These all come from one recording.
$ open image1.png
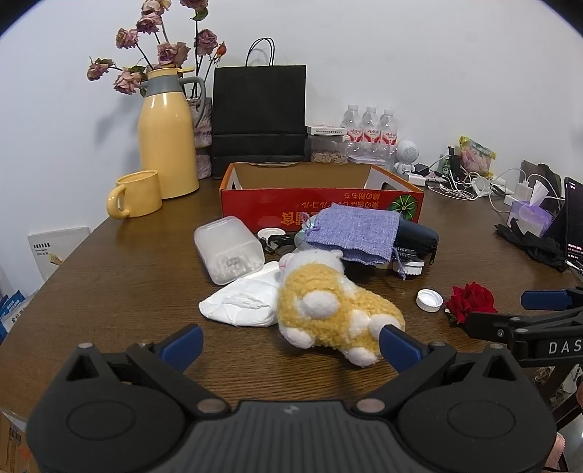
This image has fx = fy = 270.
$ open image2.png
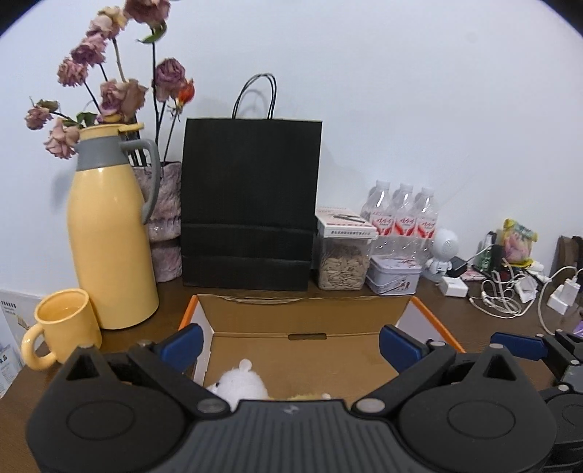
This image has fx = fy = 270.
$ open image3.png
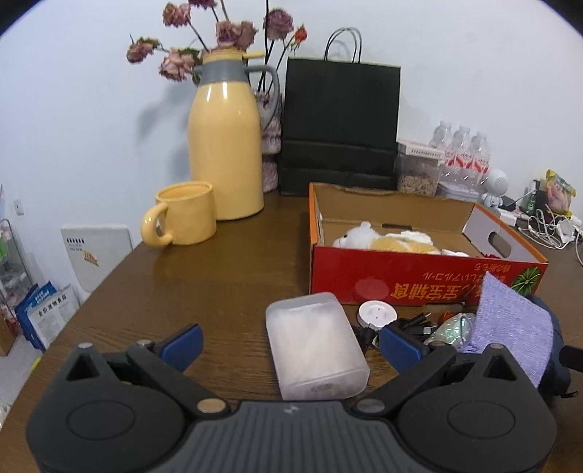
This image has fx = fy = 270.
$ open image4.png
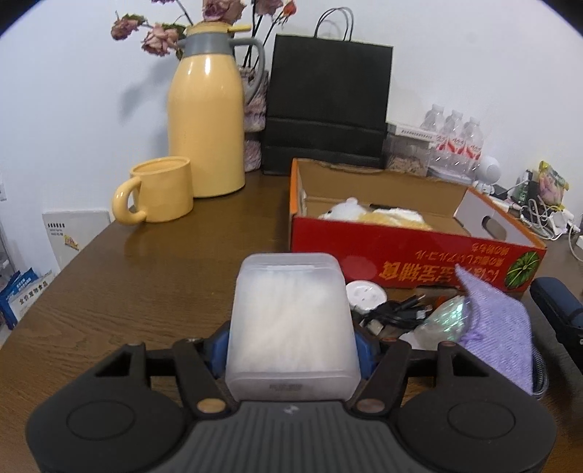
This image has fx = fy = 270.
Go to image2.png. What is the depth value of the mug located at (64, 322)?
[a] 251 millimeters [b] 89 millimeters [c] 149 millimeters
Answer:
a
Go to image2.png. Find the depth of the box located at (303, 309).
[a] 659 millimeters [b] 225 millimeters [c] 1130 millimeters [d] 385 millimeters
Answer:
d
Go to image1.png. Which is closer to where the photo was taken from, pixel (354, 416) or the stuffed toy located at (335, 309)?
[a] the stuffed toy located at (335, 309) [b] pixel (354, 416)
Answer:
b
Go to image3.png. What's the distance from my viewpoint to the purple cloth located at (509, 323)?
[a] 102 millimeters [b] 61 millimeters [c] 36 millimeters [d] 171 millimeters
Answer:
d
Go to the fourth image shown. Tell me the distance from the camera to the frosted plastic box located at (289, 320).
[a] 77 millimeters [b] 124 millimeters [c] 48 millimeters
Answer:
b
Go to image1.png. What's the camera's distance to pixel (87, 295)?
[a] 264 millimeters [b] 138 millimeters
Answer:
a
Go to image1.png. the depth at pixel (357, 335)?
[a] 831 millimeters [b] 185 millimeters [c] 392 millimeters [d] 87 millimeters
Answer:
b
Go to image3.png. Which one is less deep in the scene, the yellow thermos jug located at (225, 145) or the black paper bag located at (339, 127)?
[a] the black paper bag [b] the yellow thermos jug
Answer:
b
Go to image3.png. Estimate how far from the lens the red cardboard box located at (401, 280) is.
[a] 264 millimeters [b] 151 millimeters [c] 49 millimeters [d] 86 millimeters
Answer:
a
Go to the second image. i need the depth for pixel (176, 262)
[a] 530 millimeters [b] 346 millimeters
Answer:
a
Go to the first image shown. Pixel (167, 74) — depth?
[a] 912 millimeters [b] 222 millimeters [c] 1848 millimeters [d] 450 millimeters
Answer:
d
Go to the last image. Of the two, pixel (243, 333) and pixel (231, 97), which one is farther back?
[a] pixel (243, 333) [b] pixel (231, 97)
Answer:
b
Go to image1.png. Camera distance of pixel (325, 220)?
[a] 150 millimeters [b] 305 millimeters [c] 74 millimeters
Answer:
b
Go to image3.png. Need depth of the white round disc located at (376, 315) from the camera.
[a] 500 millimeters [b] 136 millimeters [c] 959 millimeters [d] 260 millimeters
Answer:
d
